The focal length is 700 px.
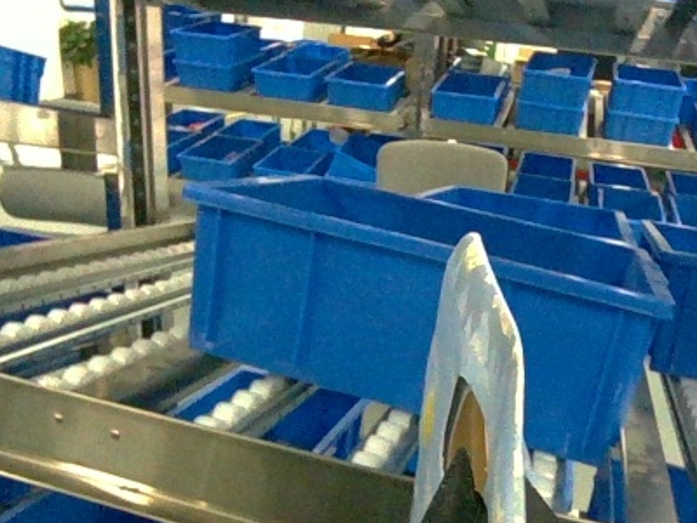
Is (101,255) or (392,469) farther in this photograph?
(101,255)

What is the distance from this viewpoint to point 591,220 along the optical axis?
107.3 centimetres

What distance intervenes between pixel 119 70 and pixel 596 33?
0.849 metres

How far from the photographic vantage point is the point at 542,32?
1.114 m

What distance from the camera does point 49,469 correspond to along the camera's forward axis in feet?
2.053

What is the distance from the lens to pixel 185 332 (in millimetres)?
858

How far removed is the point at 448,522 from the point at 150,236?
129.1 cm

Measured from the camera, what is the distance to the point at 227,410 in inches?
26.83

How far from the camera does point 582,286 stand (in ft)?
1.930

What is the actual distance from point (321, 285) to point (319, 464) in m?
0.197

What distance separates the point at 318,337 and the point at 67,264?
2.018 feet

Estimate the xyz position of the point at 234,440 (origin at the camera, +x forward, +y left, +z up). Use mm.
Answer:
(574, 94, -148)

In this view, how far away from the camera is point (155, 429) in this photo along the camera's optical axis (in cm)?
59.5

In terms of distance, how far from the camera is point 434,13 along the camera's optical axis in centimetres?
120.7

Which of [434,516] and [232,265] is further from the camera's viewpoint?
[232,265]

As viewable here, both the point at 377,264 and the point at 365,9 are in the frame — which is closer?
the point at 377,264

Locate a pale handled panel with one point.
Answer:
(481, 347)

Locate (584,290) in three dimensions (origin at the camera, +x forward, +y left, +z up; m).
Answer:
(0.589, -0.205, -0.025)
